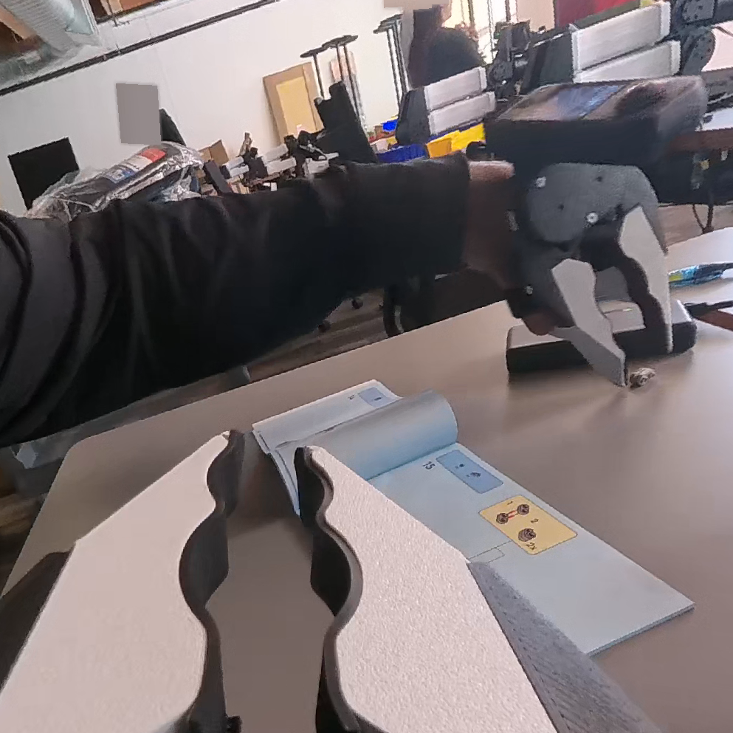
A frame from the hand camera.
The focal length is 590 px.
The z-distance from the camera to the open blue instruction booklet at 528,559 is 0.311m.
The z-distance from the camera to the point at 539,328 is 0.477m.
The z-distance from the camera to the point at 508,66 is 1.867m.
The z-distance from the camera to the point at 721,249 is 0.689m.
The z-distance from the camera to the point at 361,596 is 0.084m.
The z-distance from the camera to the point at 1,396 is 0.407m.
